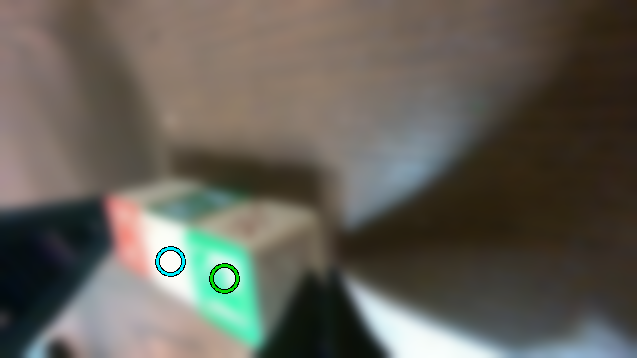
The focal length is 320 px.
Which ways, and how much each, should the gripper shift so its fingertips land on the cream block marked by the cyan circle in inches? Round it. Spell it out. two inches to the left, then zero inches up, then zero inches forward
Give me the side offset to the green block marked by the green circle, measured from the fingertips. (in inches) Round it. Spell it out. one inch to the left
